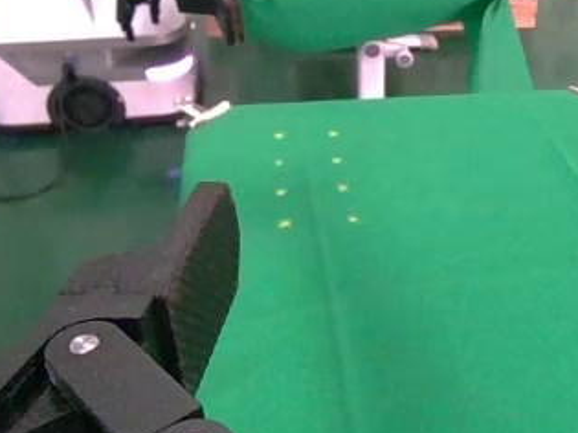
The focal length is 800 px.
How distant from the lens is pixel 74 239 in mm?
1767

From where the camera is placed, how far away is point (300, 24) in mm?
1473

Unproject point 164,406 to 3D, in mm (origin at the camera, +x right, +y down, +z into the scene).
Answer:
(-13, 21, 96)

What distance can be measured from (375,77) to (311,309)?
3.232 ft

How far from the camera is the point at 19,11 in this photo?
2.00m

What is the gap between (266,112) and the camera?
1.10 metres

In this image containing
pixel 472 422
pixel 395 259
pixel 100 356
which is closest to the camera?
pixel 100 356

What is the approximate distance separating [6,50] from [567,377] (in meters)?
1.70

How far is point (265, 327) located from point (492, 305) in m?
0.22

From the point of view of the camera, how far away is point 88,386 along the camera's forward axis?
101 mm

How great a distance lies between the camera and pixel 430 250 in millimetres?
845

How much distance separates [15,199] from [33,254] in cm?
22.3

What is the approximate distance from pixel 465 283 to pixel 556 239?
5.00 inches

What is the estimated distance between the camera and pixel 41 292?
1.64 meters

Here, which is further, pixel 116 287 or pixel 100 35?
pixel 100 35

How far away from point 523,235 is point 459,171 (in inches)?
5.60

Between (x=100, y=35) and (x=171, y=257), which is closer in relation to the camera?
(x=171, y=257)

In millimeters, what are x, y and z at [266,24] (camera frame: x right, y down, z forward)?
(-37, -350, 1471)

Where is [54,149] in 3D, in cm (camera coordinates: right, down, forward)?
(-55.4, -16.7, 206.4)

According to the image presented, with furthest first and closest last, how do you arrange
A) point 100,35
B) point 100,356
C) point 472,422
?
point 100,35
point 472,422
point 100,356

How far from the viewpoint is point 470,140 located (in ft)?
3.32

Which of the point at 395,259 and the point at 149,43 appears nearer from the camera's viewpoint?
the point at 395,259

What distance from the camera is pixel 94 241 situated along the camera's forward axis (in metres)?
1.76
